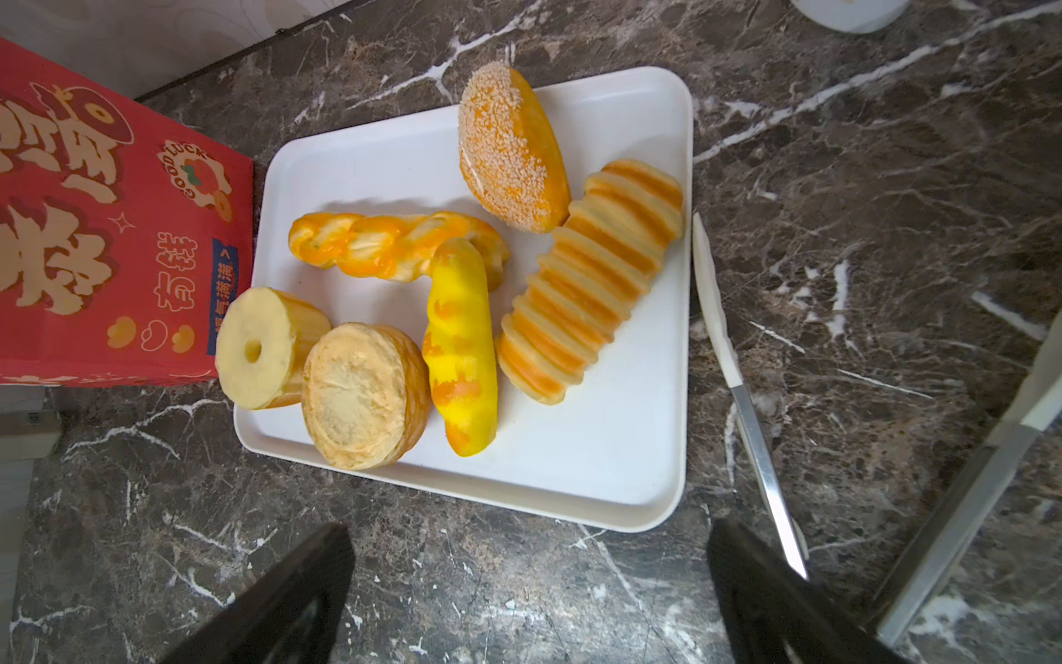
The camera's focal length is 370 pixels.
Input: Is this statement false or true: the ridged loaf @ (592, 275) is not to the right of the twisted braid? Return JSON.
Output: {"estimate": "false"}
Input: If the photo were flipped upside down, which of the ridged loaf @ (592, 275) or the speckled bun would end up nearer the top edge? Return JSON.
Output: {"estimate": "the ridged loaf"}
Input: Would 'it's to the left of the twisted braid' be a correct hint for locating the ridged loaf @ (592, 275) in this photo? Return JSON.
Output: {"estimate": "no"}
Input: Turn the image upside down: which of the twisted braid or the yellow scored loaf @ (459, 350) would now appear higher? Return JSON.
Output: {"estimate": "the yellow scored loaf"}
